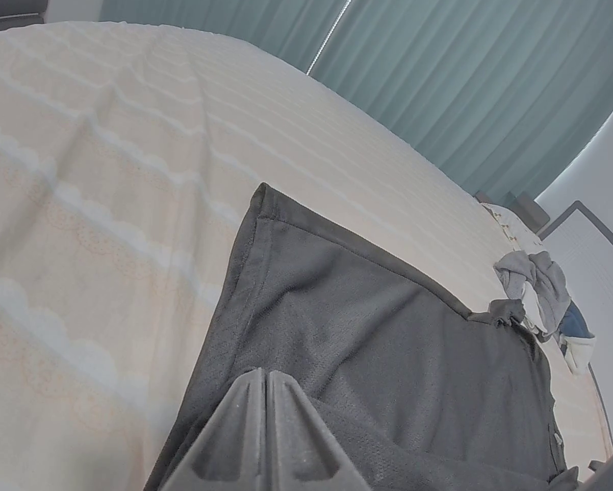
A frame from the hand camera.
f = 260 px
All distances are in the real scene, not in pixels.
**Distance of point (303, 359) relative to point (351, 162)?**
Roughly 16 in.

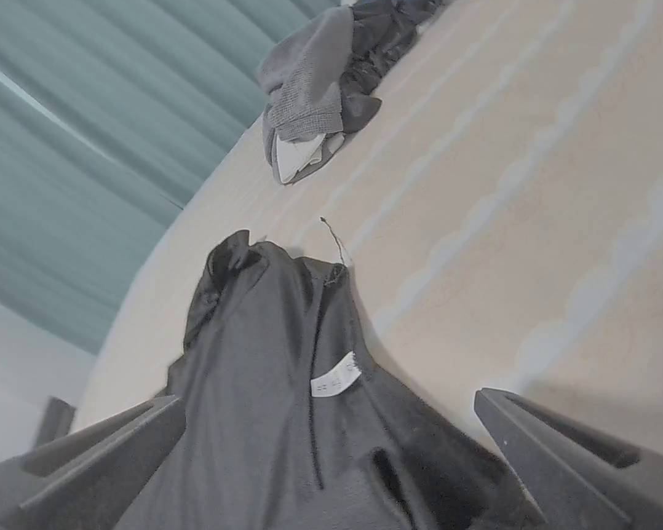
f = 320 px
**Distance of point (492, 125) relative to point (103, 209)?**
Roughly 77 in.

